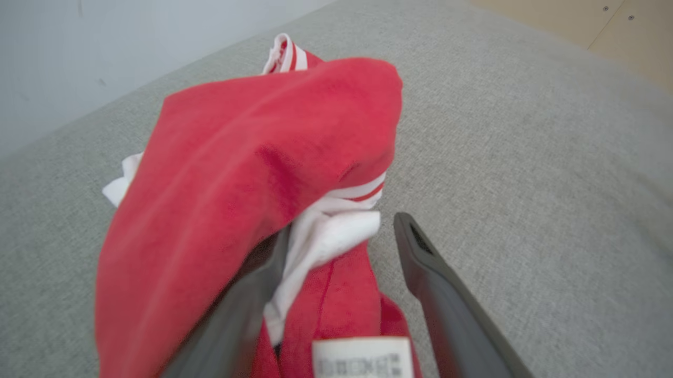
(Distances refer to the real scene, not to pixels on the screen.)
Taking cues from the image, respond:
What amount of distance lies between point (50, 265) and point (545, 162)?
0.329 meters

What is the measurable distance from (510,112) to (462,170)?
10.6 centimetres

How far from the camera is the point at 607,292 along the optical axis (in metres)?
0.126

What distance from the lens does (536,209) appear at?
0.518 ft

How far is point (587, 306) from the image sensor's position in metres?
0.120

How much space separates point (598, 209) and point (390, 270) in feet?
0.498

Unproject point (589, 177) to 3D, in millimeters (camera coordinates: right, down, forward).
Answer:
(186, -3, 181)

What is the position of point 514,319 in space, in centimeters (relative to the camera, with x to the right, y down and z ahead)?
(8.3, 6.4, 11.5)

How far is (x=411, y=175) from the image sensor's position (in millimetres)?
173

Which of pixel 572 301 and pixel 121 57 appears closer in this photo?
pixel 572 301

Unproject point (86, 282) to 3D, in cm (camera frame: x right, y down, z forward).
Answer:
(-13.1, 5.3, 12.8)

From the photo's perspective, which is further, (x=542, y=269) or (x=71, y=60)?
(x=71, y=60)

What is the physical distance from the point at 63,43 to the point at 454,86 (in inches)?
18.15

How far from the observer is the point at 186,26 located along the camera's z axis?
0.390 m

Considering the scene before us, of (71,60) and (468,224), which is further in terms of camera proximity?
(71,60)

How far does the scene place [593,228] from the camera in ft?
0.496

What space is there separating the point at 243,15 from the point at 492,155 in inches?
18.51

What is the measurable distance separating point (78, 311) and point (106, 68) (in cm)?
36.8

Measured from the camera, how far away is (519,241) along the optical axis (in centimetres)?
14.2

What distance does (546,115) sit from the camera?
232 mm

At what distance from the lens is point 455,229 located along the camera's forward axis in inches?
5.73
